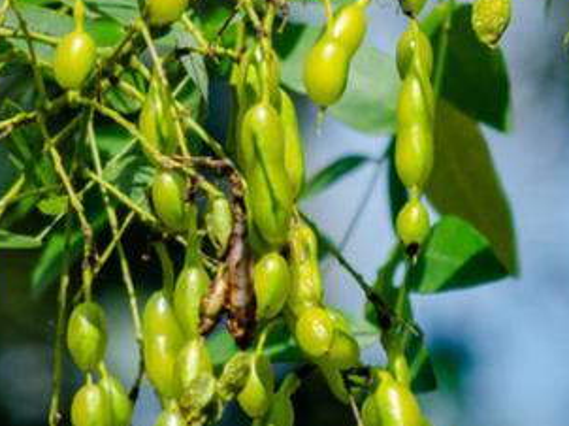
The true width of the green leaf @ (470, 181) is 1.5 cm.
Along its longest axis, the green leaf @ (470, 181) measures 3.9 cm.
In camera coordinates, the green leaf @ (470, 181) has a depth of 68.7 cm.
